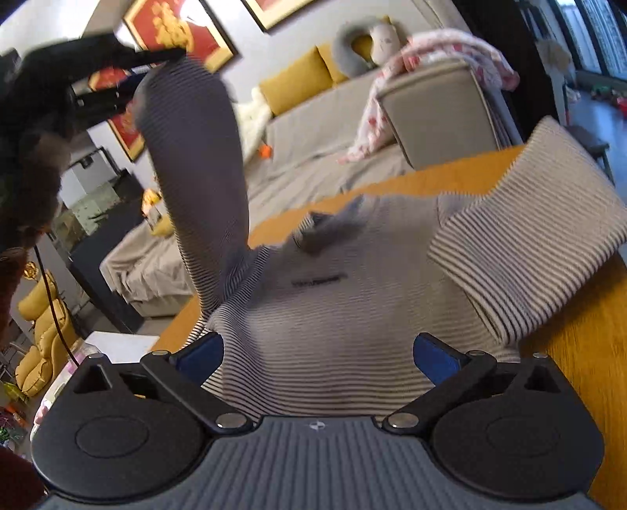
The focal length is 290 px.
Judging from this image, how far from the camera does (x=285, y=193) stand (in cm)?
97.8

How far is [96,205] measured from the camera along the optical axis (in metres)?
2.111

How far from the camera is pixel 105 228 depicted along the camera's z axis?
1.992 meters

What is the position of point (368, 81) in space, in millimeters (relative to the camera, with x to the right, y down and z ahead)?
(208, -771, 1031)

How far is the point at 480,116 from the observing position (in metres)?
0.489

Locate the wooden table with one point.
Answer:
(580, 353)

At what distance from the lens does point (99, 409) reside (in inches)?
1.90

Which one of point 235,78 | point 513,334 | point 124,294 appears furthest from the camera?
point 124,294

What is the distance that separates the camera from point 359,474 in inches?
1.69

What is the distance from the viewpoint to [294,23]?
3.666ft

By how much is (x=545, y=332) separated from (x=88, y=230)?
291.6 centimetres

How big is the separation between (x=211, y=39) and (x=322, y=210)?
1639mm

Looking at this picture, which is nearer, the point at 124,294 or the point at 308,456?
the point at 308,456

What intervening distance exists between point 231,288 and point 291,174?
1.008 meters

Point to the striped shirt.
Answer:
(332, 313)

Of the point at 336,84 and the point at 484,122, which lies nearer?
the point at 484,122

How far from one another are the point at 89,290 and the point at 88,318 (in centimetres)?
151.6

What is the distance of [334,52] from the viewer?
102.2 centimetres

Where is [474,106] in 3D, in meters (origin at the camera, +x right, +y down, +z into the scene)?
(0.327, -0.335, 0.480)
